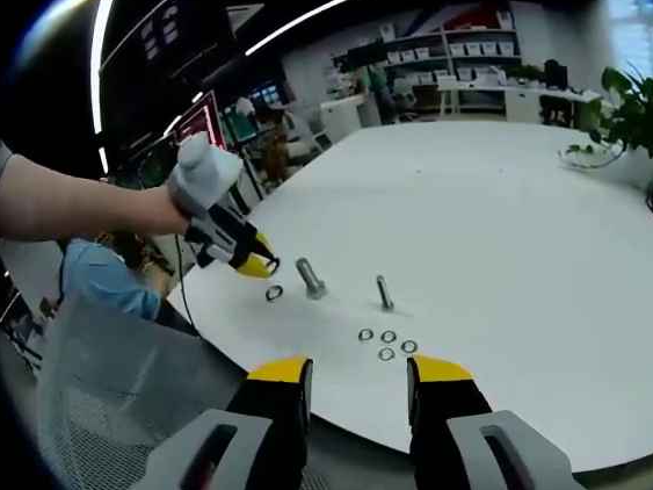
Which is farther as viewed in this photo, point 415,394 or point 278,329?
point 278,329

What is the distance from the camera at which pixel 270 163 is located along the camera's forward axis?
278.5 centimetres

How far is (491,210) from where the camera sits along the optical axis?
0.388 meters

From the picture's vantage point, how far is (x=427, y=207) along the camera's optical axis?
0.463m

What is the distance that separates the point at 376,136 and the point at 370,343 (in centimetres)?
97.9

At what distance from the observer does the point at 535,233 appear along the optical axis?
30.2cm

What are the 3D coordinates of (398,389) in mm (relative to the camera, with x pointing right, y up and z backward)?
(75, -156, -223)

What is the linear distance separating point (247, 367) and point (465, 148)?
806 mm

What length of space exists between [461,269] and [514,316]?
4.30 inches

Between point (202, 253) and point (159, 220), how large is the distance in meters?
0.388

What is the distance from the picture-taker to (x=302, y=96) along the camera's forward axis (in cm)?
508.3

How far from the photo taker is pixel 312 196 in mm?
693

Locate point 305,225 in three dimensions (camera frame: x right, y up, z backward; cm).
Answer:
(-4.9, 4.5, -57.0)

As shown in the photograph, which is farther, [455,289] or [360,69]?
[360,69]

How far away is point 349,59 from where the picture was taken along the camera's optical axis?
11.134 ft

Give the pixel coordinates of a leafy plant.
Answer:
(644, 119)

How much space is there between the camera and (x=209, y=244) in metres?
0.273

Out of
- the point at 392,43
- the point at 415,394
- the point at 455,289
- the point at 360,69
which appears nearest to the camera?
the point at 415,394
